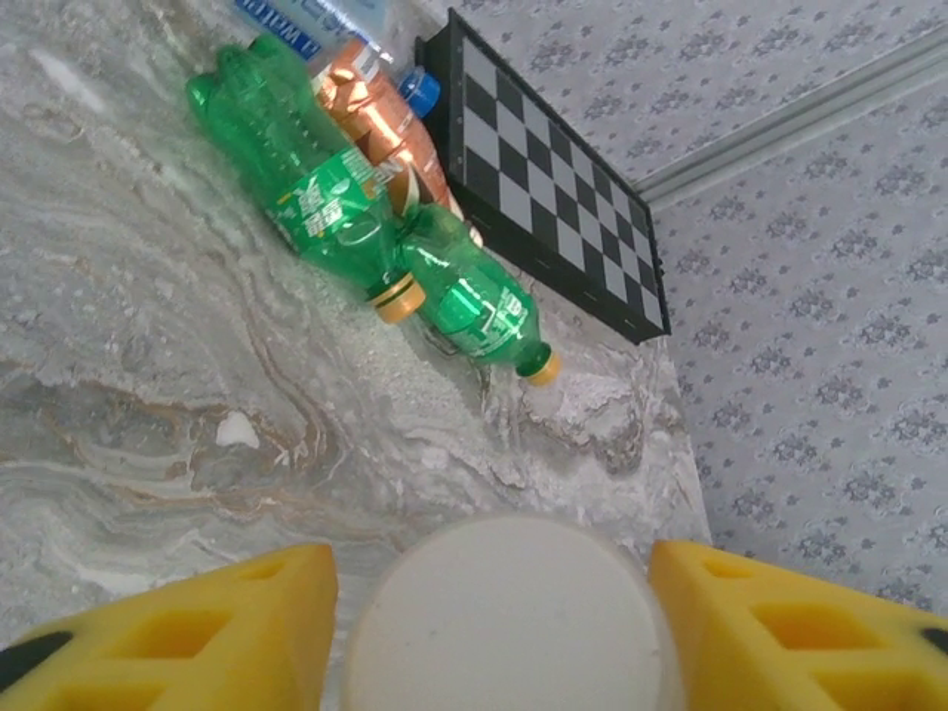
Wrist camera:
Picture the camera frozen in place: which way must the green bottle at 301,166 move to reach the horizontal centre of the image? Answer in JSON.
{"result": "right"}
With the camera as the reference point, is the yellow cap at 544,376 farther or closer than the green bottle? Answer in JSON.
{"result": "farther"}
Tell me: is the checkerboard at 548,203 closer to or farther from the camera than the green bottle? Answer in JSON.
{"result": "farther"}
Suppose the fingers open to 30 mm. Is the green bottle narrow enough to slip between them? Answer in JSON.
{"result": false}
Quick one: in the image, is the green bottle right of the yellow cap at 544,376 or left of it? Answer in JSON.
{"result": "left"}
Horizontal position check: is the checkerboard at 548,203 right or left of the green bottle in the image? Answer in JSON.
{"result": "right"}
